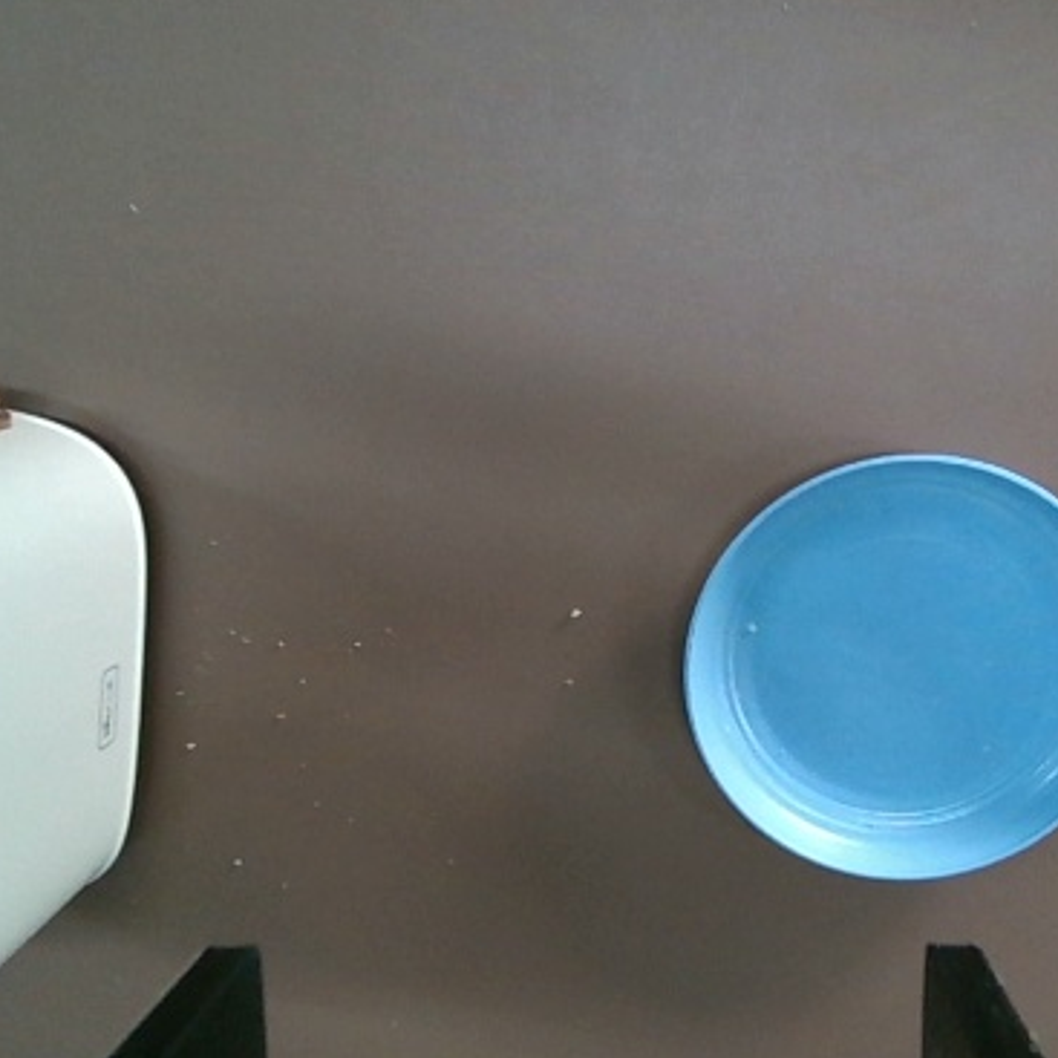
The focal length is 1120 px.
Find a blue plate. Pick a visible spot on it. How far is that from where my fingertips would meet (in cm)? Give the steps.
Where the fingertips would meet: pixel (599, 968), depth ≈ 16.4 cm
Blue plate: pixel (912, 647), depth ≈ 50.7 cm
Forward = object depth − fingertip depth = 50.7 − 16.4 = 34.3 cm
Right of the fingertips ≈ 12.0 cm
Down from the fingertips ≈ -1.6 cm
Distance = √(forward² + right² + down²) = √(34.3² + 12.0² + (-1.6)²) = 36.4 cm
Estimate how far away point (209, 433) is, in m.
0.499
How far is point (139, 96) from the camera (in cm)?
46.5
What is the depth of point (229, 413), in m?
0.497
